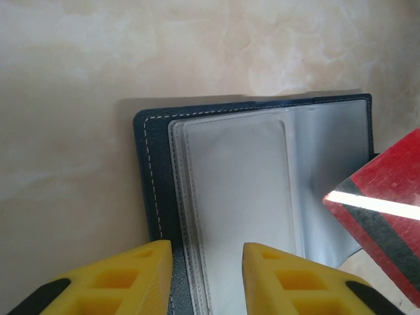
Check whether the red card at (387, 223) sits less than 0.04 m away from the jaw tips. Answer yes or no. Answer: no
